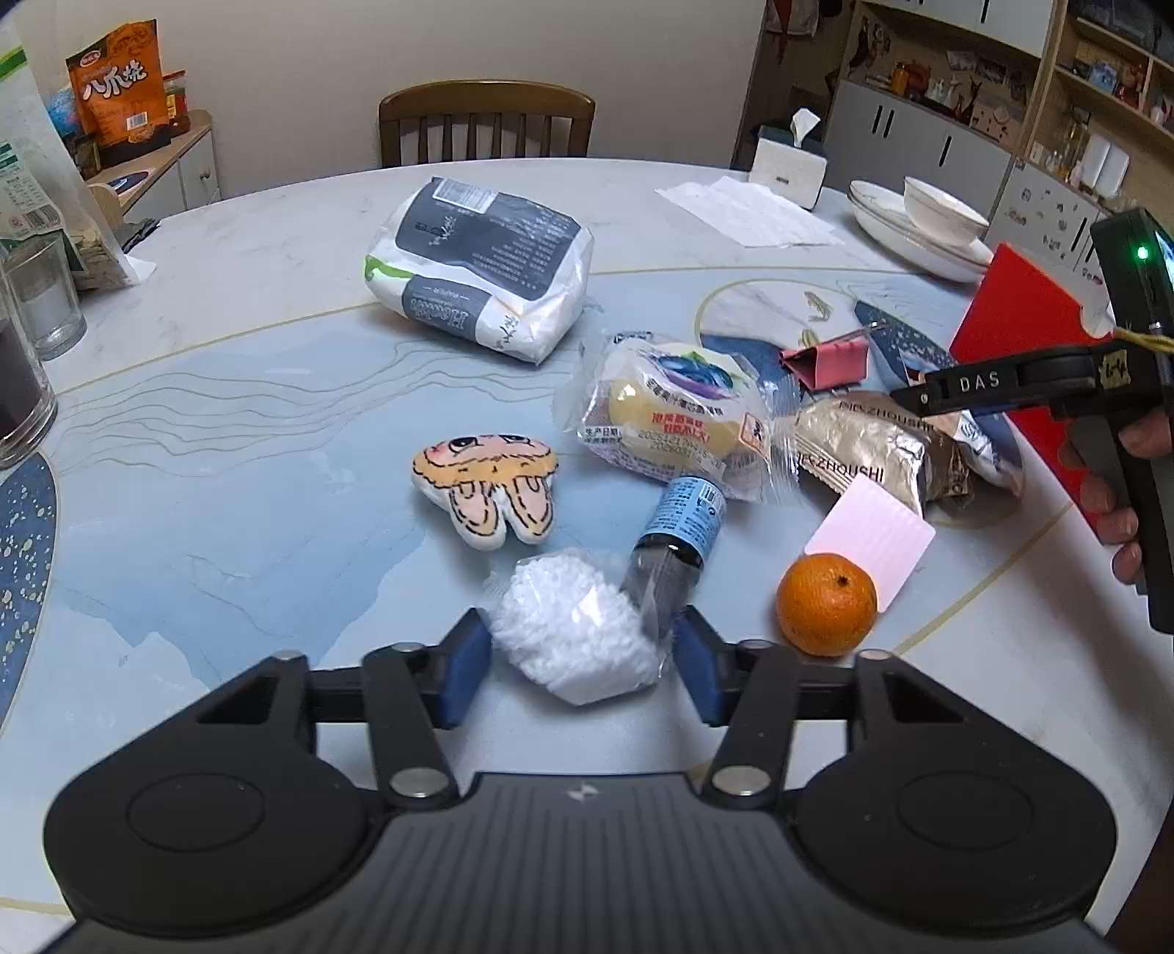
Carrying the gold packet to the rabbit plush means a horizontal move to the left in the frame.
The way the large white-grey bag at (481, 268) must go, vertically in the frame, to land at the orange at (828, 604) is down.
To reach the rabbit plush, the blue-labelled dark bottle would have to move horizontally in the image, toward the left.
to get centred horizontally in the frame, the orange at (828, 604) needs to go left.
